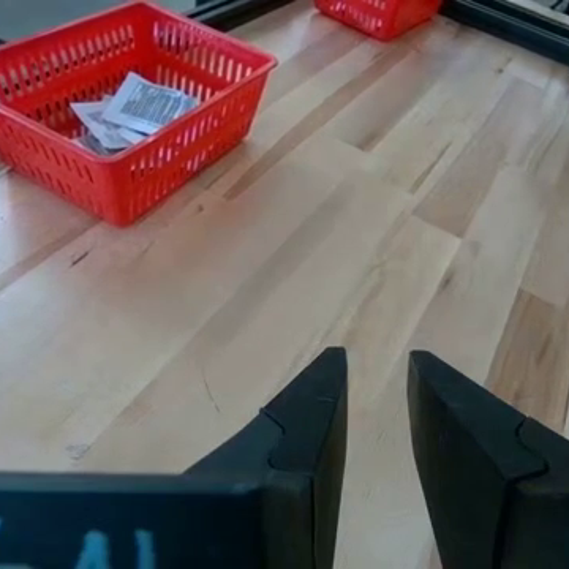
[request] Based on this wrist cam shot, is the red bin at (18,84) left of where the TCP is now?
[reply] Yes.
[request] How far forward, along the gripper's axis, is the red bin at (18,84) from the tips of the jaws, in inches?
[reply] 8.5 inches.
